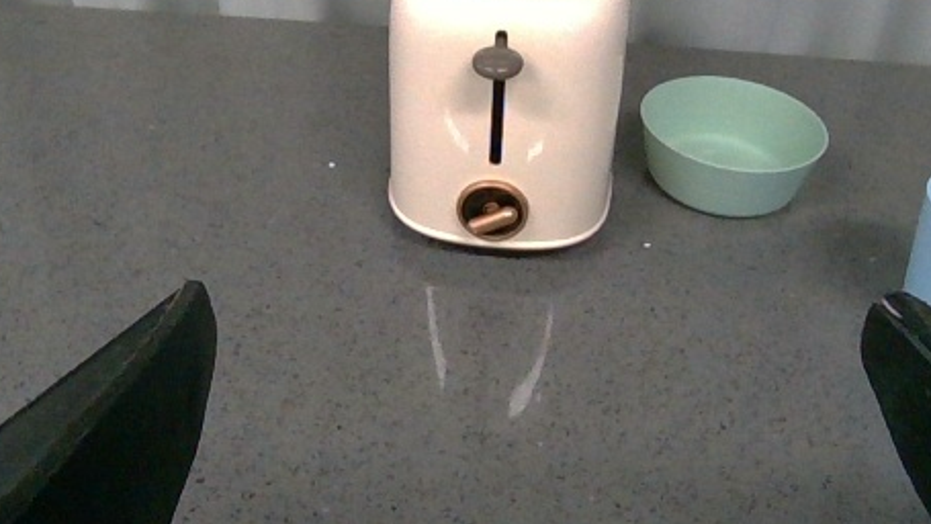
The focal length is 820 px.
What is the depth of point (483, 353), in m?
0.412
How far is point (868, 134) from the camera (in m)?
0.614
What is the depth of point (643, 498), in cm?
34.2
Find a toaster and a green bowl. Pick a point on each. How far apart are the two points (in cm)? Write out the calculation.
Toaster: at (504, 52), depth: about 38.3 cm
Green bowl: at (735, 144), depth: about 58.4 cm
Offset across the image: about 18.2 cm
Depth offset = 58.4 - 38.3 = 20.1 cm
Straight-line distance = sqrt(offset across the image^2 + depth offset^2) = sqrt(18.2^2 + 20.1^2) = 27.1 cm
